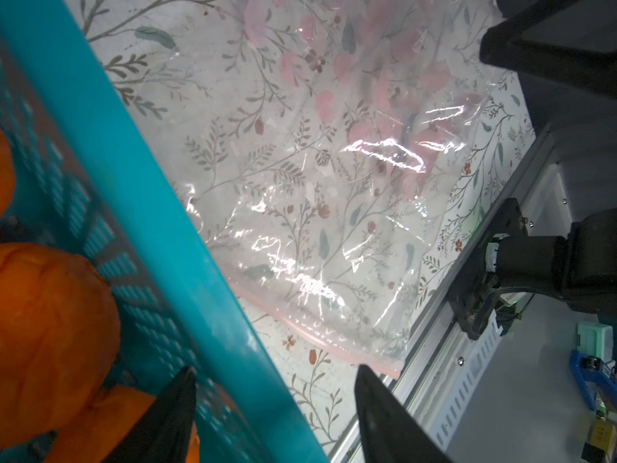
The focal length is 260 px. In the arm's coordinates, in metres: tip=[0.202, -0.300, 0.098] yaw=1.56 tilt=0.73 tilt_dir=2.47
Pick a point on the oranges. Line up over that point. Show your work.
Oranges: pixel (4, 344)
Going straight down, the gripper lands at: (274, 378)
Offset right in the image ≈ -0.085 m
Offset up in the image ≈ 0.013 m
Image right, in the arm's axes = (cos(yaw), sin(yaw)) = (cos(1.56), sin(1.56)) = (0.011, 1.000)
Image up, in the arm's axes = (-sin(yaw), cos(yaw)) = (-1.000, 0.011)
Move = offset right × image right + offset up × image up = -0.085 × (0.011, 1.000) + 0.013 × (-1.000, 0.011) = (-0.014, -0.085) m
Target = tip + move = (0.202, -0.300) + (-0.014, -0.085) = (0.188, -0.385) m
Length of the move = √((-0.014)² + (-0.085)²) = 0.086 m
Lined up already (within 0.02 m)? 0.086 ≥ 0.02, so no
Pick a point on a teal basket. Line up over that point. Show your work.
Teal basket: pixel (144, 201)
Going straight down, the gripper lands at: (274, 378)
Offset right in the image ≈ -0.045 m
Offset up in the image ≈ 0.056 m
Image right, in the arm's axes = (cos(yaw), sin(yaw)) = (cos(1.56), sin(1.56)) = (0.011, 1.000)
Image up, in the arm's axes = (-sin(yaw), cos(yaw)) = (-1.000, 0.011)
Move = offset right × image right + offset up × image up = -0.045 × (0.011, 1.000) + 0.056 × (-1.000, 0.011) = (-0.056, -0.044) m
Target = tip + move = (0.202, -0.300) + (-0.056, -0.044) = (0.146, -0.344) m
Length of the move = √((-0.056)² + (-0.044)²) = 0.071 m
Lined up already (within 0.02 m)? 0.071 ≥ 0.02, so no
